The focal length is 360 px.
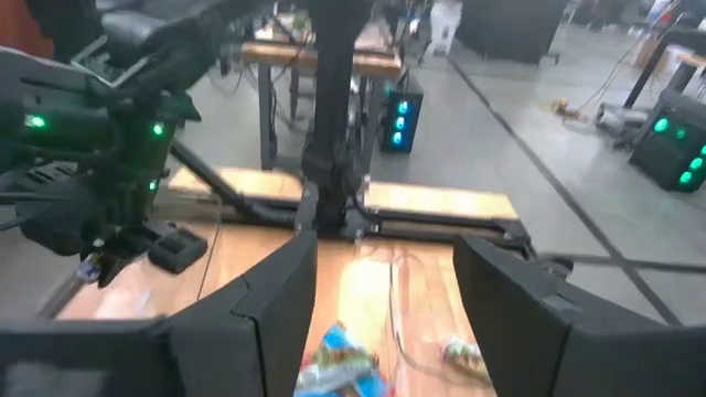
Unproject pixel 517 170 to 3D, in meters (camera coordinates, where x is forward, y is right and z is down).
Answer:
(2.807, 1.309, -0.215)

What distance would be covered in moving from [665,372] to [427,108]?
386.8 cm

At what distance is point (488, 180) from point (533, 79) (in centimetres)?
322.3

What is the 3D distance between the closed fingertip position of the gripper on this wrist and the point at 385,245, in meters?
0.55

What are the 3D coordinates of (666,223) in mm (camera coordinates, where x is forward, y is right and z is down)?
(2389, 2123, 172)

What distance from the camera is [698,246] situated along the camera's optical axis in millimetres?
2206

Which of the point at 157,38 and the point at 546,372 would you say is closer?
the point at 546,372

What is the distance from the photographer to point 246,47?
1.67m

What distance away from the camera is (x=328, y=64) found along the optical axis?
496mm

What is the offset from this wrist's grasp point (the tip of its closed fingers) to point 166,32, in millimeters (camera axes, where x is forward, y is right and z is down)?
(172, -157, -149)

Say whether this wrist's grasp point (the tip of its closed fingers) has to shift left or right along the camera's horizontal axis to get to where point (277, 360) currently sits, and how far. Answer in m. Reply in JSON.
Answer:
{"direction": "left", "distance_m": 0.026}

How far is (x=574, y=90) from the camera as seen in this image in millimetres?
4698

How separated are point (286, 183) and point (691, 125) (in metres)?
3.39

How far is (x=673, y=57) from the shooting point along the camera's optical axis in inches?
137.67

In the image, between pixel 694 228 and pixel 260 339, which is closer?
pixel 260 339

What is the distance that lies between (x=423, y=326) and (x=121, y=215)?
40.7cm

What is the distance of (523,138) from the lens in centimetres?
334.0

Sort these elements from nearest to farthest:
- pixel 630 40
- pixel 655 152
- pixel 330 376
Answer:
1. pixel 330 376
2. pixel 655 152
3. pixel 630 40

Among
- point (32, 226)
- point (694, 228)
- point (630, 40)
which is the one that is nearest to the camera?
point (32, 226)

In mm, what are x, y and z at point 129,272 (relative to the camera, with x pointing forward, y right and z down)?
(544, -339, 115)

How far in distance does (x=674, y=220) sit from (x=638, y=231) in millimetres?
412

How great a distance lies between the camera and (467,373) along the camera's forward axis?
465 millimetres

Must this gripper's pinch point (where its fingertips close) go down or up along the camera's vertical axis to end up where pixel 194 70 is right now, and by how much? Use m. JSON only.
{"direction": "up", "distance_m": 0.127}

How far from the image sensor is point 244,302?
2.60 inches

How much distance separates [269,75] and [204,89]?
184.3 centimetres

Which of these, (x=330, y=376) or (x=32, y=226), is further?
(x=330, y=376)

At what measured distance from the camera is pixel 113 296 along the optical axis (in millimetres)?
508
